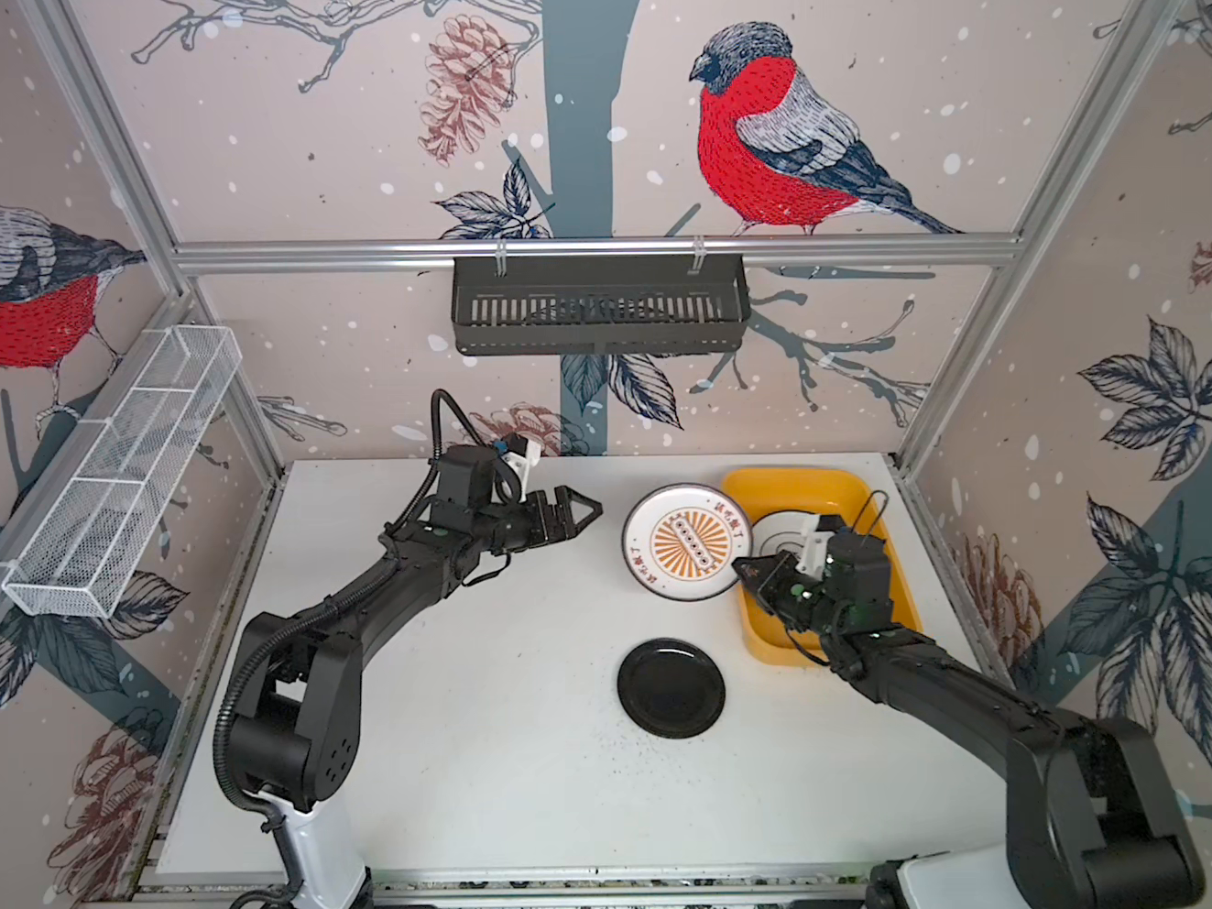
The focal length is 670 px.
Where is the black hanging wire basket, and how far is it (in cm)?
(513, 306), 107.8 cm
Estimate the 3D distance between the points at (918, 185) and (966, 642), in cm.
65.5
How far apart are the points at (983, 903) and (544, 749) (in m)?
0.505
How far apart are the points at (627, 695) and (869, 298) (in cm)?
70.8
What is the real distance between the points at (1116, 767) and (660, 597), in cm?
49.9
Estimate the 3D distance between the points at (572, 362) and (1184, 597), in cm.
83.5
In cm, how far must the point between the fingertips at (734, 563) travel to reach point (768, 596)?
10.5
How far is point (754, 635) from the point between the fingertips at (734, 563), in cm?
10.7
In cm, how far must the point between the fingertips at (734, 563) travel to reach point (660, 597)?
11.2
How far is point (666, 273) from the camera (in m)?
0.954
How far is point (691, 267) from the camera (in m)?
0.931
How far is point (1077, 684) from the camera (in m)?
0.863
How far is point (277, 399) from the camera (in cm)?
116.0
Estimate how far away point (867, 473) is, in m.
1.205
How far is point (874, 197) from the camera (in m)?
0.915
